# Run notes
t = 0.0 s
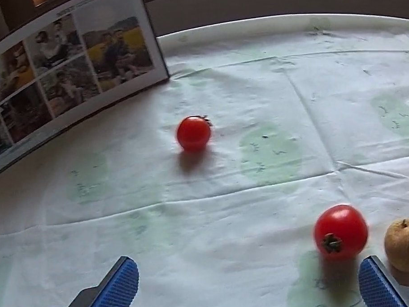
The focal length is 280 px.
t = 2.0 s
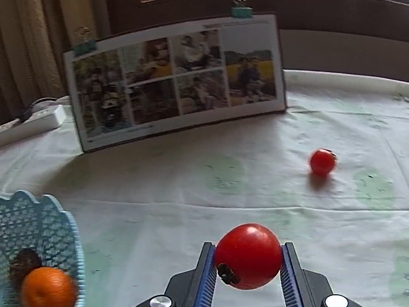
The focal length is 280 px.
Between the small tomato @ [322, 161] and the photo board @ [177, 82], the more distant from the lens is the photo board.
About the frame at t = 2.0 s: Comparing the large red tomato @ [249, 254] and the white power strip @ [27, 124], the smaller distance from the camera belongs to the large red tomato.
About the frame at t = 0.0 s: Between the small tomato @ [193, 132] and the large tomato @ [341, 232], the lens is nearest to the large tomato.
